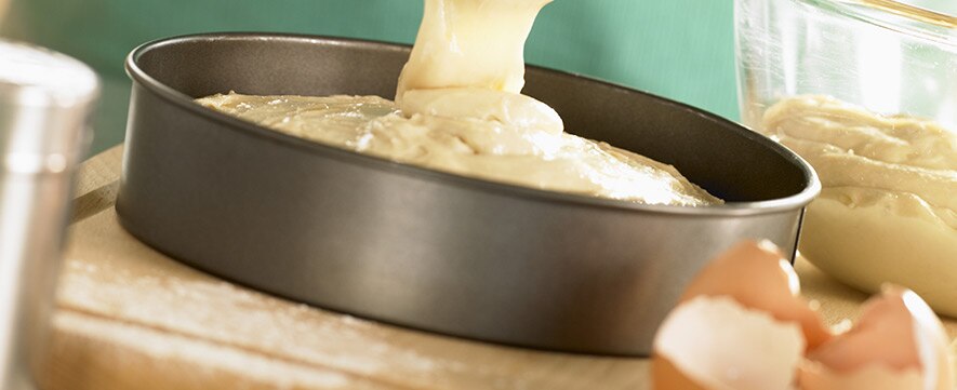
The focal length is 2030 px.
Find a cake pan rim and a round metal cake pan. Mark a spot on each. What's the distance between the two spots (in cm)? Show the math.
Cake pan rim: at (449, 177), depth ≈ 66.3 cm
Round metal cake pan: at (436, 212), depth ≈ 67.0 cm
Offset in the image plane ≈ 1.2 cm
Depth offset = 67.0 - 66.3 = 0.7 cm
Straight-line distance = √(offset in the image plane² + depth offset²) = √(1.2² + 0.7²) = 1.4 cm
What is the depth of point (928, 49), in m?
0.856
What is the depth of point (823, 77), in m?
0.886
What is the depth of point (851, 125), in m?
0.869
